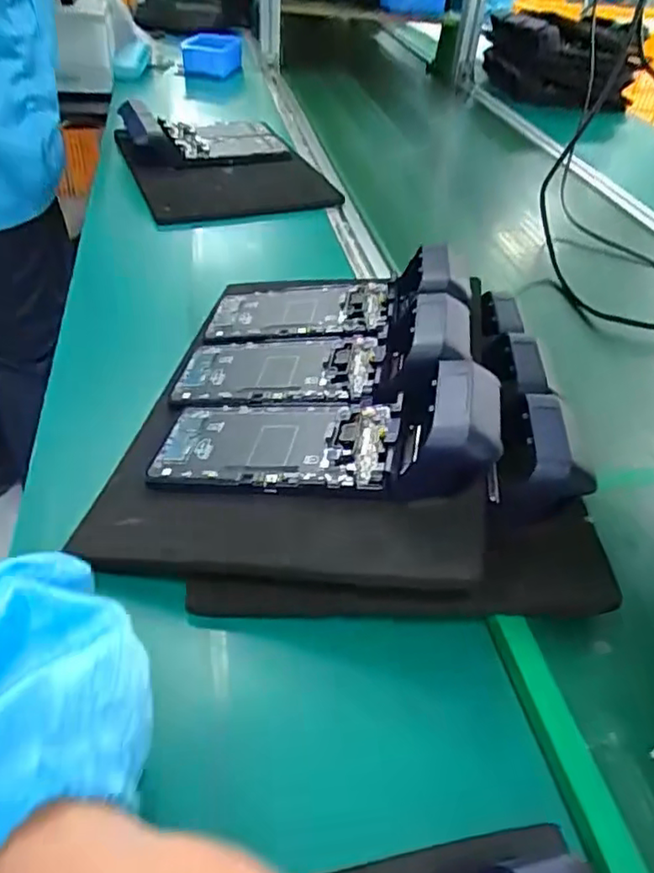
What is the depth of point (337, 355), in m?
0.434
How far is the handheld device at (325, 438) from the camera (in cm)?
39.8
